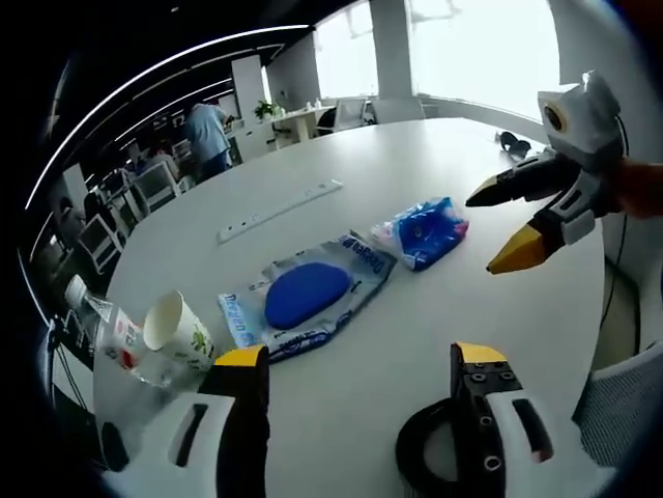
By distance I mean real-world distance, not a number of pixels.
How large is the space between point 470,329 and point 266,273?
26.3 centimetres

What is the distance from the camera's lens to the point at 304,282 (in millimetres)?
265

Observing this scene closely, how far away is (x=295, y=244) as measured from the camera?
34.4 cm

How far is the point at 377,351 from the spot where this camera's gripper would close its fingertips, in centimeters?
9.6

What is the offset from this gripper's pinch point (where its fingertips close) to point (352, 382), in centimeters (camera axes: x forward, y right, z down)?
(5.8, 0.2, 6.9)

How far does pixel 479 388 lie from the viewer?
0.063 meters

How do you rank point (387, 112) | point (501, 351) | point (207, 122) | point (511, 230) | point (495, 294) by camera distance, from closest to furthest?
point (501, 351), point (495, 294), point (511, 230), point (387, 112), point (207, 122)

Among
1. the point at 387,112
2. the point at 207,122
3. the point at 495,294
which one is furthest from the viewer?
the point at 207,122

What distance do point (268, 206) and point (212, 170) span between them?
2323 mm

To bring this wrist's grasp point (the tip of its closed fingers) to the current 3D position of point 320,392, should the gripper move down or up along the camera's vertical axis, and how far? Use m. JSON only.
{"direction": "down", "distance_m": 0.079}

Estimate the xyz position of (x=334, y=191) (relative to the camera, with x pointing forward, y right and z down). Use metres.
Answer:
(0.470, -0.041, -0.141)

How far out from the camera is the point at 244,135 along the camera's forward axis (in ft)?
7.630

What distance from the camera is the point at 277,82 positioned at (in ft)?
13.677

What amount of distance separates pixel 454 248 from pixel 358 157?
18.32 inches

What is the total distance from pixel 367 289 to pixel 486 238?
22.0 cm

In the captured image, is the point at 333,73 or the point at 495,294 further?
the point at 333,73

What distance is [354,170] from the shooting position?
0.552 m

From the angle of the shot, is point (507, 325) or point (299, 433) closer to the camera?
point (299, 433)

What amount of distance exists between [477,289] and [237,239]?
40.7 cm

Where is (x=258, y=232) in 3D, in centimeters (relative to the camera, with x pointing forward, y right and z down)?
(38.3, -17.7, -4.2)

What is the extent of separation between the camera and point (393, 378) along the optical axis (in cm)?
18.1

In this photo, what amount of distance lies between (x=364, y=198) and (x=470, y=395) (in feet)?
1.328

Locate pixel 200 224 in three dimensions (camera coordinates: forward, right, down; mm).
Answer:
(453, -385, -77)

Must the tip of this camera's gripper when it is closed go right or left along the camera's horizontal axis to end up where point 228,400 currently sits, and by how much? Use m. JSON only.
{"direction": "left", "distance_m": 0.043}

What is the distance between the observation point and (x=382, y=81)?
7.442 ft

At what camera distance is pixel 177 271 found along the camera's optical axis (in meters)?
0.330

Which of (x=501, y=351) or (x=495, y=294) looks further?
(x=495, y=294)
